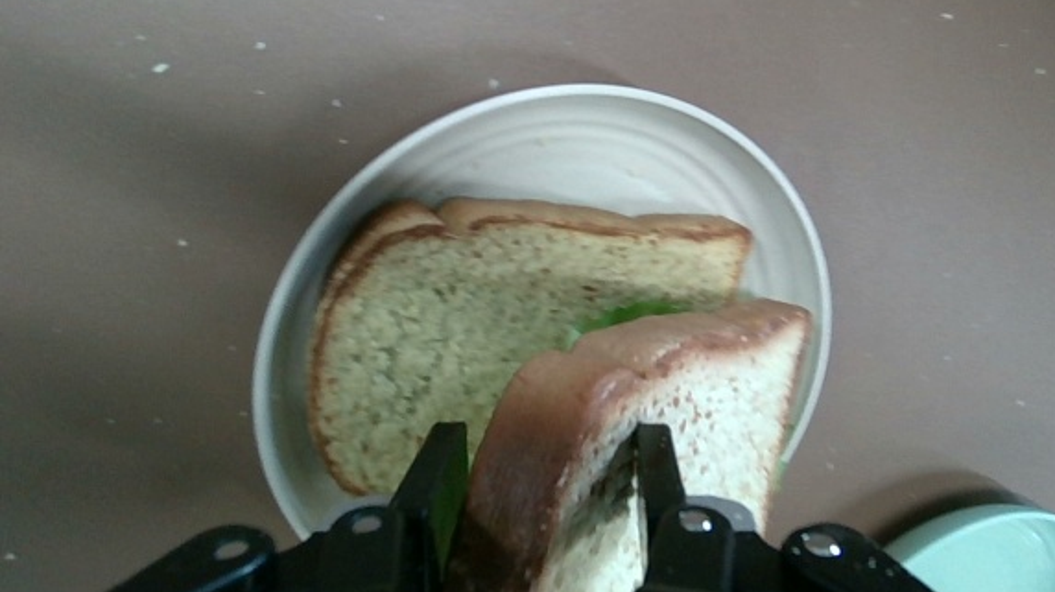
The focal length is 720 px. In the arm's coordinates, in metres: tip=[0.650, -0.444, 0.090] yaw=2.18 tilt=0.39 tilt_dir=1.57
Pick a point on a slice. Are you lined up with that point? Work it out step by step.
Slice: at (439, 299)
Going straight down, the gripper lands at: (551, 462)
Gap right in the image: about -0.015 m
Gap up in the image: about 0.008 m
Image right, in the arm's axes = (cos(yaw), sin(yaw)) = (cos(2.18), sin(2.18)) = (-0.572, 0.820)
Image up, in the arm's axes = (-sin(yaw), cos(yaw)) = (-0.820, -0.572)
Move = gap right * image right + gap up * image up = -0.015 * (-0.572, 0.820) + 0.008 * (-0.820, -0.572) = (0.002, -0.017) m
Goal = tip + move = (0.650, -0.444) + (0.002, -0.017) = (0.652, -0.461) m
Distance to move = sqrt(0.002^2 + (-0.017)^2) = 0.017 m
Lined up (within 0.02 m)? 0.017 < 0.02, so yes
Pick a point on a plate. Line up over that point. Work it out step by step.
Plate: at (633, 152)
Going straight down, the gripper lands at: (551, 462)
Gap right in the image: about 0.057 m
Gap up in the image: about 0.045 m
Image right, in the arm's axes = (cos(yaw), sin(yaw)) = (cos(2.18), sin(2.18)) = (-0.572, 0.820)
Image up, in the arm's axes = (-sin(yaw), cos(yaw)) = (-0.820, -0.572)
Move = gap right * image right + gap up * image up = 0.057 * (-0.572, 0.820) + 0.045 * (-0.820, -0.572) = (-0.070, 0.021) m
Goal = tip + move = (0.650, -0.444) + (-0.070, 0.021) = (0.580, -0.423) m
Distance to move = sqrt((-0.070)^2 + 0.021^2) = 0.073 m
Lined up before moving (within 0.02 m)? 0.073 >= 0.02, so no
